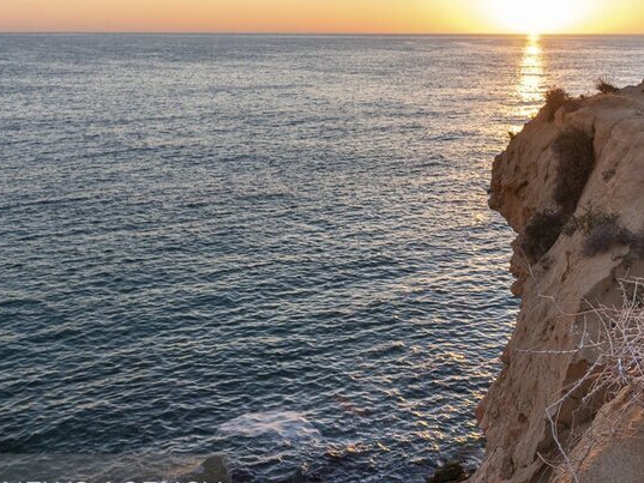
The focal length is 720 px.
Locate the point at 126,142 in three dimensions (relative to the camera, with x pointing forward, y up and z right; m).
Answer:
(65.44, 8.49, -16.61)

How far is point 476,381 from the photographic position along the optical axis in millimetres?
25246

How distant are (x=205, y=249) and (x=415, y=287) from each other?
36.4 feet

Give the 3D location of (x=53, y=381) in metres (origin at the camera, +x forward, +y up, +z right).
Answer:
(25.56, -4.78, -8.99)

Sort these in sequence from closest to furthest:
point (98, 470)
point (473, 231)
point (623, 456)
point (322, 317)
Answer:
point (623, 456)
point (98, 470)
point (322, 317)
point (473, 231)

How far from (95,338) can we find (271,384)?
7.46 meters

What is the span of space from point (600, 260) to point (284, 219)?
29.2 metres

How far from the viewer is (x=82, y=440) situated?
887 inches

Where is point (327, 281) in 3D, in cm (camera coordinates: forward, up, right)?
(3366, -185, 33)

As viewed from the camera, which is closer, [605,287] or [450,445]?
[605,287]

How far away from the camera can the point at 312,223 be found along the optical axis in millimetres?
41882

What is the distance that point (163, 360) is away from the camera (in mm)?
26868

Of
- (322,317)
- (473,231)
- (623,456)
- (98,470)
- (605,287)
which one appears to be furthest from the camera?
(473,231)

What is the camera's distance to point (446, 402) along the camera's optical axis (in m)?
24.2

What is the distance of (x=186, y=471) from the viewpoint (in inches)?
829

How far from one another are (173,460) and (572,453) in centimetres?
1563

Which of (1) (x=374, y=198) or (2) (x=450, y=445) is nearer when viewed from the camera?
(2) (x=450, y=445)

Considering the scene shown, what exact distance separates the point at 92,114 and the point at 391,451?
68.2 m

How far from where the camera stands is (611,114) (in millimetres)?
21685

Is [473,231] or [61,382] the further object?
[473,231]

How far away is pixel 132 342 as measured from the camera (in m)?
28.0

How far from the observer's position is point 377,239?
3926cm

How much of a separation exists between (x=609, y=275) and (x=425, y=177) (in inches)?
1565
